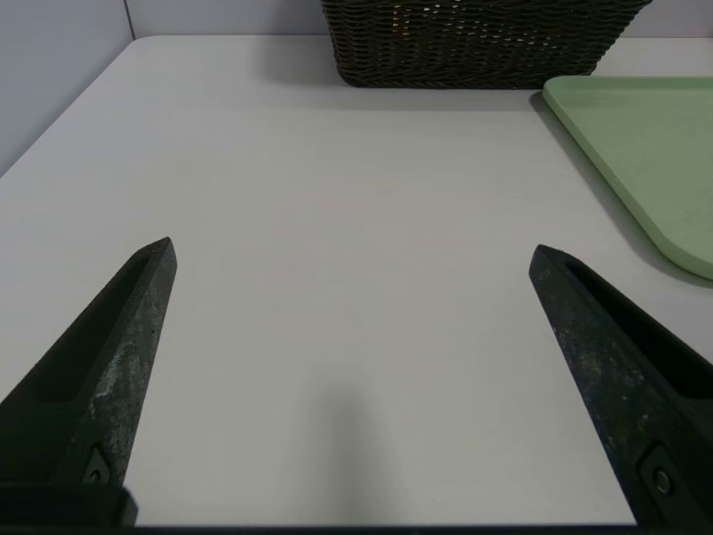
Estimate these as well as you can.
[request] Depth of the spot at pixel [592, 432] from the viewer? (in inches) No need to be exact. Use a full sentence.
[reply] The camera sees the spot at pixel [592, 432] at a depth of 8 in.
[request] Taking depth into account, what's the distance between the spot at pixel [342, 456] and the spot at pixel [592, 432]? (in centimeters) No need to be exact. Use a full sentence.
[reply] The segment joining the spot at pixel [342, 456] and the spot at pixel [592, 432] has a length of 10 cm.
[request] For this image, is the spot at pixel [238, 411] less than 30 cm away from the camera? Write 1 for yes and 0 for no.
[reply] 1
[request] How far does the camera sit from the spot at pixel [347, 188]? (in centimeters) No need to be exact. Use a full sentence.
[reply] Looking through the camera, the spot at pixel [347, 188] is about 33 cm away.
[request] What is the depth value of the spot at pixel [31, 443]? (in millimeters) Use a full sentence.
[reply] The distance between the lens and the spot at pixel [31, 443] is 62 mm.
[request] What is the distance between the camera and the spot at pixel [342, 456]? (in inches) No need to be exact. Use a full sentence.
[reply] The distance from the camera to the spot at pixel [342, 456] is 7 in.
